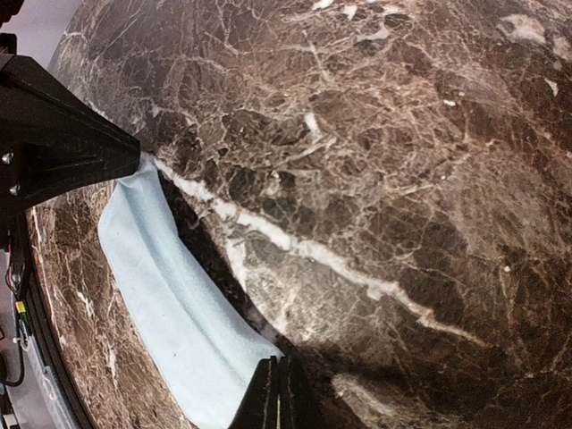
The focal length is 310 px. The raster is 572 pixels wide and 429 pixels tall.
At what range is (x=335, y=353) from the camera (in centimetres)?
8.9

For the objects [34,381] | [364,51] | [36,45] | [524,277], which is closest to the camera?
[524,277]

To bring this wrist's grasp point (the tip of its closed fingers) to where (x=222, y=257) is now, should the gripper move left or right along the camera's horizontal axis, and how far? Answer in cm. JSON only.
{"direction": "left", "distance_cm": 2.1}

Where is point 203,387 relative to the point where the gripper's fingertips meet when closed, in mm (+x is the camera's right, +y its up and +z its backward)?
(-32, -22, -21)

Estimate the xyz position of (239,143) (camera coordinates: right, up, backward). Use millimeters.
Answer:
(-15, 28, -116)

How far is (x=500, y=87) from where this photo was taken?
2.71 inches

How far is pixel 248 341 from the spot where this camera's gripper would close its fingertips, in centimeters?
1.6

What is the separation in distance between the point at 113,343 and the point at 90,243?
6.6 centimetres

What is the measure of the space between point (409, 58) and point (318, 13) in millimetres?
44

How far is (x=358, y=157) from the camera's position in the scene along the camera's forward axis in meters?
0.091

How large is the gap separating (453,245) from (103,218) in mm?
176

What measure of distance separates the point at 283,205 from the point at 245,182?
1.9cm

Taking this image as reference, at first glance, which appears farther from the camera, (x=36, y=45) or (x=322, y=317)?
(x=36, y=45)

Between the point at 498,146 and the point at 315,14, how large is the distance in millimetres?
84

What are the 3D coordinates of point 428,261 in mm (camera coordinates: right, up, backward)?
(42, -13, -78)

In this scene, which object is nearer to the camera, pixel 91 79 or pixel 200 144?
pixel 200 144

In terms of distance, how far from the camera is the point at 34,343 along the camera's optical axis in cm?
24.5

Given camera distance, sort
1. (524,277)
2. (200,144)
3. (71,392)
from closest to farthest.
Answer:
(524,277), (200,144), (71,392)

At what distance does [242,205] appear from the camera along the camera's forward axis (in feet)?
0.368

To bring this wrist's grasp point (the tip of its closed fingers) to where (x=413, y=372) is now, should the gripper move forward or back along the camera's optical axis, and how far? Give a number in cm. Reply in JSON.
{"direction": "back", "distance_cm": 1.8}

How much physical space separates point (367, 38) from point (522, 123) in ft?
0.192

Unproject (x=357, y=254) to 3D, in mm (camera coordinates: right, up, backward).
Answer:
(24, -12, -89)

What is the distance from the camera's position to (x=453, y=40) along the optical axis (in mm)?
76

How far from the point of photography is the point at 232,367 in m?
0.106

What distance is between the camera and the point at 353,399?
8.4 centimetres

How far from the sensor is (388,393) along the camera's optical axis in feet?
0.258
